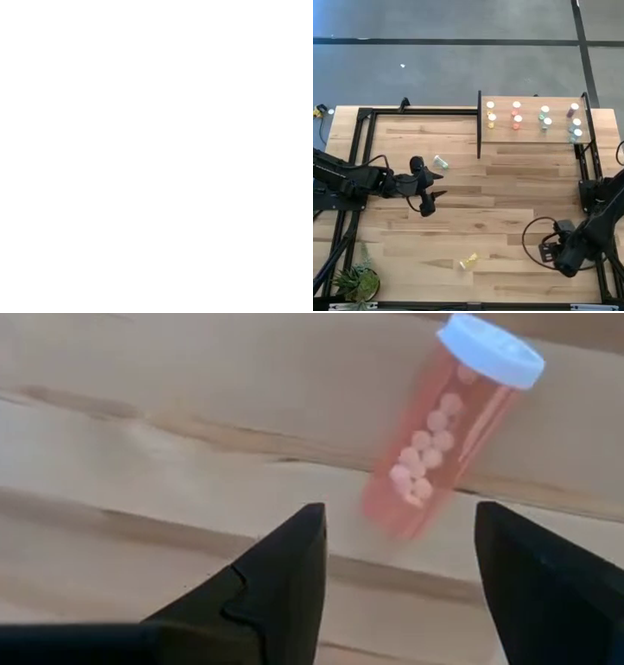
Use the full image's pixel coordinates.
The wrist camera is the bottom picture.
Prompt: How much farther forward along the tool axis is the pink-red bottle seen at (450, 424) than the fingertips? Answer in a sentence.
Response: I'd say 0.044 m.

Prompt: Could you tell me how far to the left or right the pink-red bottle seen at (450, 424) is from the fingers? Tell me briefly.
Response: Roughly 0.016 m right for the pink-red bottle seen at (450, 424).

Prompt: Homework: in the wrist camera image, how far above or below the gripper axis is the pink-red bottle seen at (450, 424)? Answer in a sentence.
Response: That's 0.008 m up, gripper frame.

